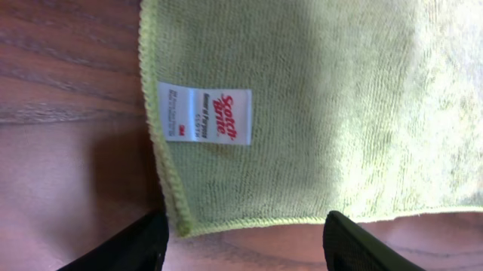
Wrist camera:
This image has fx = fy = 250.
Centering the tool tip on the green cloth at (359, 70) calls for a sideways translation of 59 mm to the right.
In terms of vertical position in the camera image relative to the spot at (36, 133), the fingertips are further down.
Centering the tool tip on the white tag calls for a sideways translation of 14 mm to the left.
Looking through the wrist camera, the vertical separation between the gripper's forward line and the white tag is 36 mm up.
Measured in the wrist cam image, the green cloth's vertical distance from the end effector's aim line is 48 mm up.
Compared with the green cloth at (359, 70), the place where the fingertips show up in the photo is lower.
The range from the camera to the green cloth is 123 mm.
